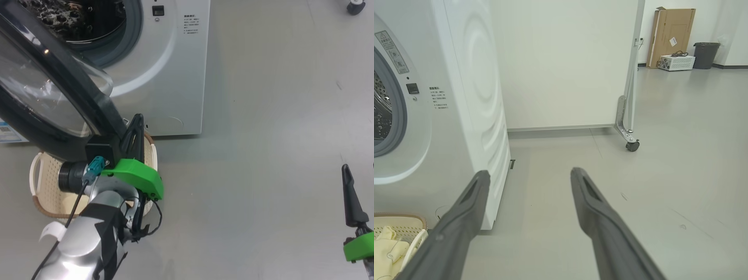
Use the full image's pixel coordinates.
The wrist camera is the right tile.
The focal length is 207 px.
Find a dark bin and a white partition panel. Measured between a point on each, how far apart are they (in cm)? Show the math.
Dark bin: at (705, 53), depth ≈ 249.4 cm
White partition panel: at (565, 61), depth ≈ 97.9 cm
Gap in the image plane ≈ 216.5 cm
Depth gap = 249.4 - 97.9 = 151.5 cm
Distance = √(gap in the image plane² + depth gap²) = √(216.5² + 151.5²) = 264.2 cm
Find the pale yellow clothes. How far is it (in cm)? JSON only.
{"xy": [374, 261], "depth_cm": 48.7}
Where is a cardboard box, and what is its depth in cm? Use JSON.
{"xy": [670, 38], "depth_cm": 253.9}
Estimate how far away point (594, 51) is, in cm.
95.5
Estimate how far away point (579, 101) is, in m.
1.075
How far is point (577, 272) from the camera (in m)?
0.530
